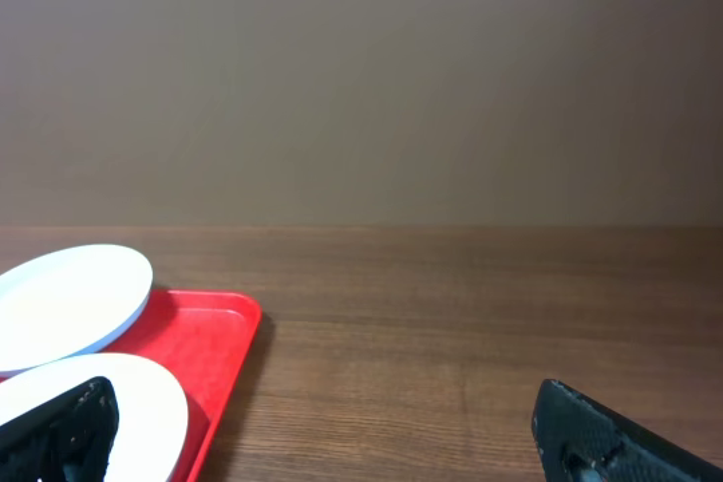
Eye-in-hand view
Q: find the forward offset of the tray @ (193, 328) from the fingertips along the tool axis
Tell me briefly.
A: 0.269 m.
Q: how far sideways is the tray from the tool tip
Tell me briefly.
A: Roughly 0.128 m left for the tray.
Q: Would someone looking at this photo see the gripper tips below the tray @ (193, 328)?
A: Yes.
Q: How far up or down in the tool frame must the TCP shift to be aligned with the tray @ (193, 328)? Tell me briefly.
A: Shift 0.179 m down.
